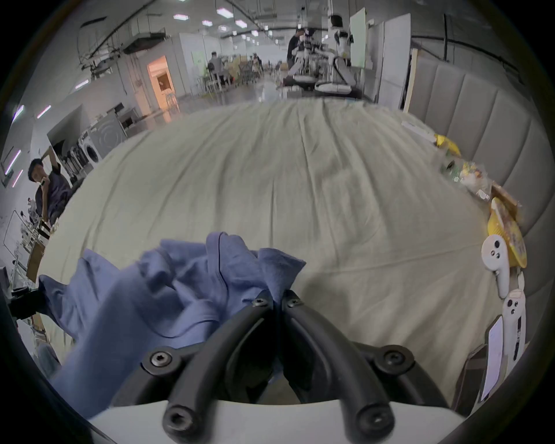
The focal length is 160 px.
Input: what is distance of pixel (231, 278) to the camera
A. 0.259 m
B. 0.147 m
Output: B
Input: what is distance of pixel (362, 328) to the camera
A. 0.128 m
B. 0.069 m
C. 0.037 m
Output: A
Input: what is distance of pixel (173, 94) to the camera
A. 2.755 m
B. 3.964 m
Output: B
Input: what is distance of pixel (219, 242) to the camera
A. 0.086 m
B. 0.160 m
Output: B
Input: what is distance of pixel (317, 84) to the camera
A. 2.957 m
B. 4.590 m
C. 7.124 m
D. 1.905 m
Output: D
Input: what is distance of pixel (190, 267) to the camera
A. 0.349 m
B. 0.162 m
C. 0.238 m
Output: B
